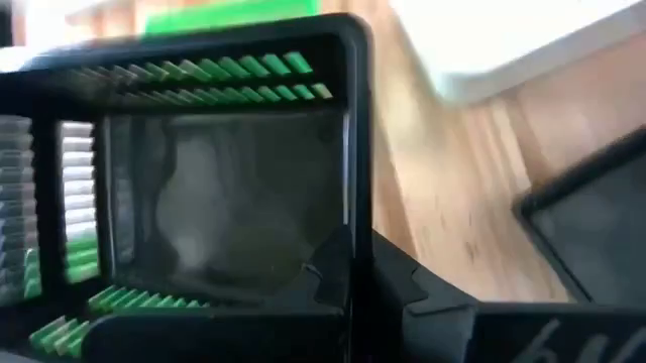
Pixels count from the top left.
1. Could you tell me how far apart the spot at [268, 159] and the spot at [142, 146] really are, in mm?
About 80 millimeters
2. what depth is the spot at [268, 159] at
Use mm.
About 167 millimeters
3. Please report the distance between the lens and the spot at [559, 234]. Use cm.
About 23.0 centimeters
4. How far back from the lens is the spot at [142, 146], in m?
About 0.188 meters
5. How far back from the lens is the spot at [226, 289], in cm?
About 17.6 centimeters
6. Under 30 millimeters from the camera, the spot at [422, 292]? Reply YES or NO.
NO
